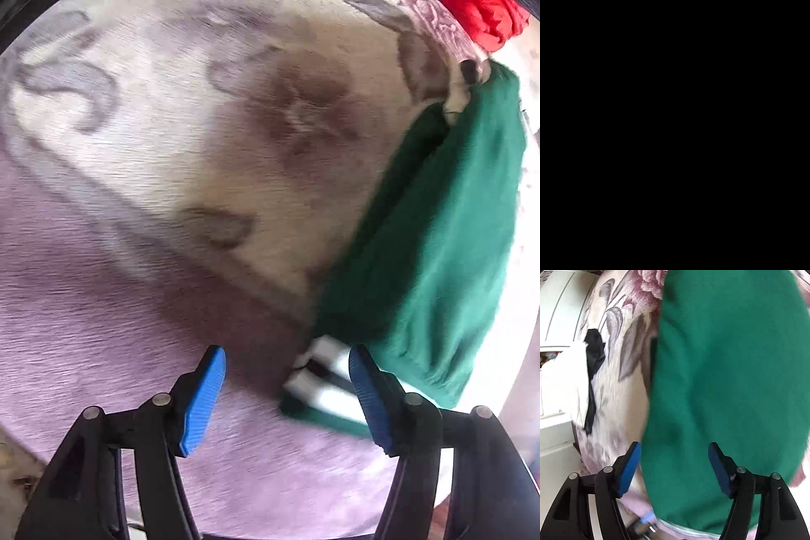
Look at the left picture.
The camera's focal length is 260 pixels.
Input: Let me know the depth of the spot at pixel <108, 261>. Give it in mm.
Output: about 118mm
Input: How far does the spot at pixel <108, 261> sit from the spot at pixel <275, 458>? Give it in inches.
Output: about 7.1in
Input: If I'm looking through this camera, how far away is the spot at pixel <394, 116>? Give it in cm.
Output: about 17.7cm
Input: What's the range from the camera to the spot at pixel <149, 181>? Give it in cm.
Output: about 12.2cm
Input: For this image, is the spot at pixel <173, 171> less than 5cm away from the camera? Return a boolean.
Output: false
